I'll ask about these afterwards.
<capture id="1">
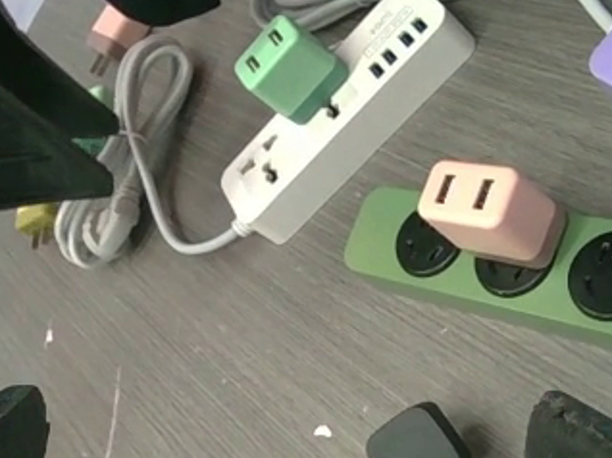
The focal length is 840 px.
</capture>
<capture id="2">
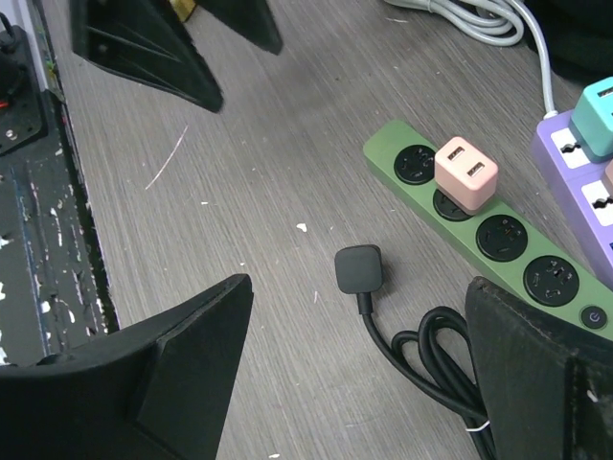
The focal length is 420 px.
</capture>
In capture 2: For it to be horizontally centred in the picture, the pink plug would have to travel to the left.
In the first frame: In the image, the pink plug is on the right.
